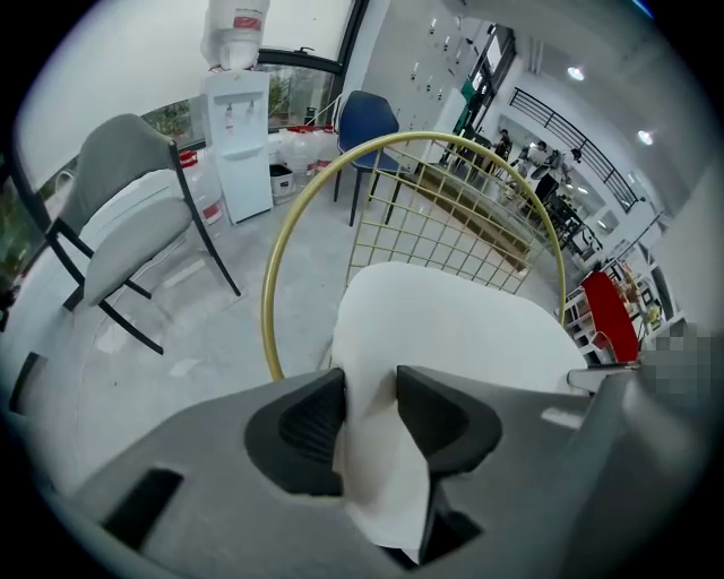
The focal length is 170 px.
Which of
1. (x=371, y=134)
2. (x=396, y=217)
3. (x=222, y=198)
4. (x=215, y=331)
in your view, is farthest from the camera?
(x=396, y=217)

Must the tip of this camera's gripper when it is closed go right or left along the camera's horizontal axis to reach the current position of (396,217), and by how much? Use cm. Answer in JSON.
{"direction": "right", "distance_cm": 25.1}

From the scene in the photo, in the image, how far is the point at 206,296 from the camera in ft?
2.06

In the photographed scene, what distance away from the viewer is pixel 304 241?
3.163ft

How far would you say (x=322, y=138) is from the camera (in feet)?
3.42

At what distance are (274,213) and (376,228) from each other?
727mm

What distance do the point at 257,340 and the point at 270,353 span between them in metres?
0.58

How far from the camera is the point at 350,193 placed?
1.40 m

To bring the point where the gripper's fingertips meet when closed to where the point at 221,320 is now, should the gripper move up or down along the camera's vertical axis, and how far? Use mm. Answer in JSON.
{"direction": "down", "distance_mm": 92}

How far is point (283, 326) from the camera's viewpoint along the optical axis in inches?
26.38

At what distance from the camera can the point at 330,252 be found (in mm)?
964

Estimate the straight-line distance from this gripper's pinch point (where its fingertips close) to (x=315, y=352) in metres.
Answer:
0.62

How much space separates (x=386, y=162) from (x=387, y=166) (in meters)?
0.09

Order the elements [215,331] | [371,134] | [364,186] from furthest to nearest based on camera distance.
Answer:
1. [364,186]
2. [371,134]
3. [215,331]

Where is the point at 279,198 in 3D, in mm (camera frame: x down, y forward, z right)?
(-620, 1050, -602)

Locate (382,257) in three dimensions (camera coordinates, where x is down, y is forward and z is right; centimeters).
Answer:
(-18.7, 106.9, 10.8)

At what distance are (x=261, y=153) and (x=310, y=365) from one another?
1101 millimetres

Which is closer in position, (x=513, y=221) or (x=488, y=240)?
(x=488, y=240)

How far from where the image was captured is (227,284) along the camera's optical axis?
27.23 inches

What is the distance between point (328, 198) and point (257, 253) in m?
0.76

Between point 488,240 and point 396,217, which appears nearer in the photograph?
point 396,217

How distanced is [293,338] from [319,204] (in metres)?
1.01

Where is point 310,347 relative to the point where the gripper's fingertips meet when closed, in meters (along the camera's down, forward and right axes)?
(0.194, 0.544, -0.232)

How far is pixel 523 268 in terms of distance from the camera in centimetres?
150.6

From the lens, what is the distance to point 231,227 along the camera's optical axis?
2.878ft

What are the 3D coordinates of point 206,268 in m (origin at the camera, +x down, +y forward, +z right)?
(-0.094, 0.695, -0.825)

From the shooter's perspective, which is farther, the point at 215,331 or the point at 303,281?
the point at 303,281
